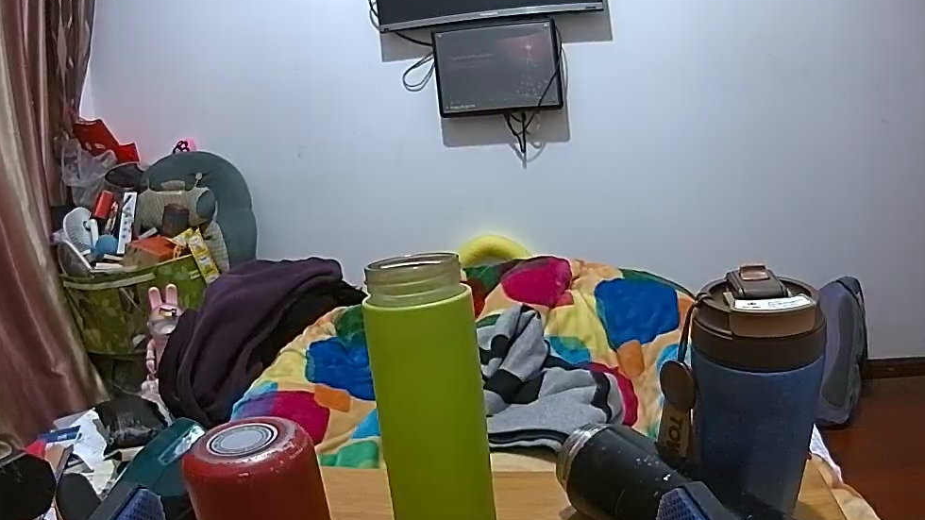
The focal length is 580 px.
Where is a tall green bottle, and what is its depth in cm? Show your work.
Position in the image: (418, 310)
Endpoints: (379, 414), (482, 401)
Apparent size = sqrt((482 - 379)**2 + (414 - 401)**2) = 104 px
True size ~ 5.9 cm
Depth = focal length * true size / apparent size = 580 * 5.9 / 104 = 32.9 cm
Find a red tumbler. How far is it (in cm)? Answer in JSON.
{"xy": [250, 476], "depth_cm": 22.7}
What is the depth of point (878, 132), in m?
1.469
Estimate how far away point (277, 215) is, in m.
2.168
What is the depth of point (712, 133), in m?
1.671
